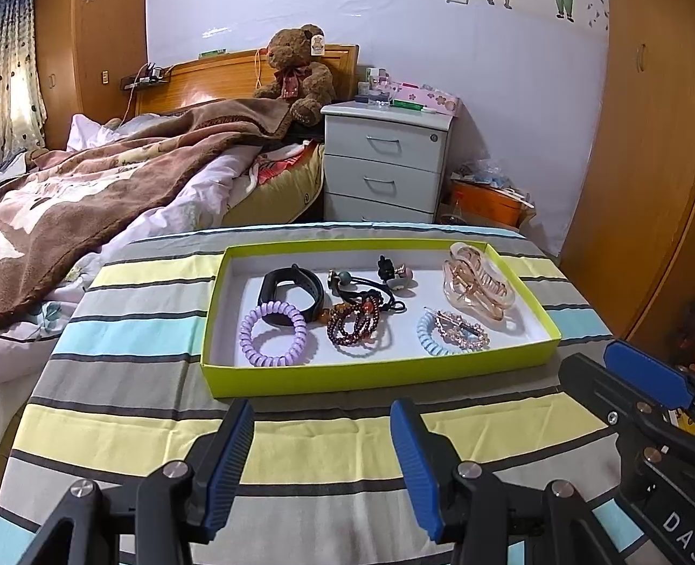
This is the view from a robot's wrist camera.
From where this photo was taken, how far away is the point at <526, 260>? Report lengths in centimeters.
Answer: Maybe 40 cm.
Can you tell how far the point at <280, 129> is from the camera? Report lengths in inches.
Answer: About 41 in from the camera.
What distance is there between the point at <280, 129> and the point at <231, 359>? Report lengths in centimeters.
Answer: approx 102 cm
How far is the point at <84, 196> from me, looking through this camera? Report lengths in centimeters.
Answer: It's about 68 cm away.
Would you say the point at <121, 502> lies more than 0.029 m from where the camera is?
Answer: Yes.
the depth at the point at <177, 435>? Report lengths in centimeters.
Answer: Depth: 18 cm.
